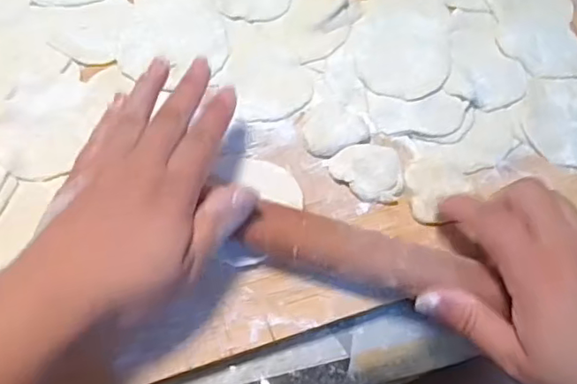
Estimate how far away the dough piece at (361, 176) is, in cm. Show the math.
Edge pixels: (328, 171), (403, 171)
True span ≈ 4.9 cm
Span in the image = 403 − 328 = 75 px
Focal length ≈ 570 px
Distance from the camera = focal length × true span ÷ span in the image = 570 × 4.9 ÷ 75 = 37.2 cm
